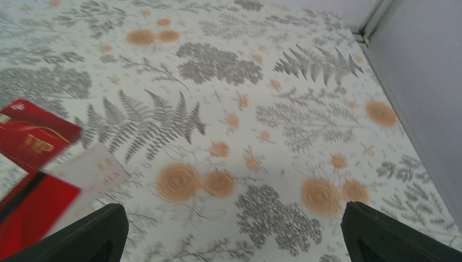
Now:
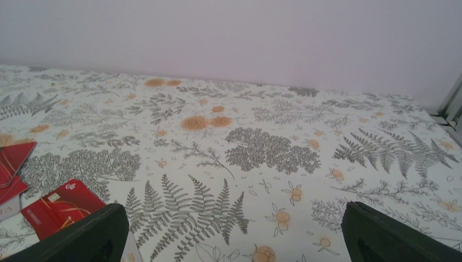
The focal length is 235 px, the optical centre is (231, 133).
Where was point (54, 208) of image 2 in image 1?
[10, 129]
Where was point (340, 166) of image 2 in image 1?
[279, 78]
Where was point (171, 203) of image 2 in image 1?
[134, 115]
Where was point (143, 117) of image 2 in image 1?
[78, 29]
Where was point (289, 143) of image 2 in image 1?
[236, 58]
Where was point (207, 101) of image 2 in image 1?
[151, 13]
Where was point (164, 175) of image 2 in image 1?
[121, 91]
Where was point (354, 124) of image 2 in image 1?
[293, 40]
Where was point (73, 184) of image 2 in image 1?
[21, 105]
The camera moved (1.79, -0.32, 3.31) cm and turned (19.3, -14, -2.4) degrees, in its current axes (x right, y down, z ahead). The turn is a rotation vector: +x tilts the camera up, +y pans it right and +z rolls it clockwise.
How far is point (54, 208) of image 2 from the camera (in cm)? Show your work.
Same point in image 1: (10, 129)
Lens distortion: small
Without the rotation = (10, 129) rotated by (-19.3, 14, 2.4) degrees = (92, 198)
Disparity in x = 92 - 54 = 38 px
Pixels from centre = 92 - 231 = -139 px
Depth = (focal length * move right - pixels from centre * move ahead) / disparity = (235 * 1.79 - (-139) * 3.31) / 38 = (420.65 - (-460.09)) / 38 = 880.74 / 38 = 23.2 cm
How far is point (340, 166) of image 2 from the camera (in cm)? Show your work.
Same point in image 1: (279, 78)
Lens distortion: small
Without the rotation = (279, 78) rotated by (-19.3, 14, 2.4) degrees = (343, 161)
Disparity in y = 161 - 166 = -5 px, too small to triangulate
Depth ~ 28.6 cm
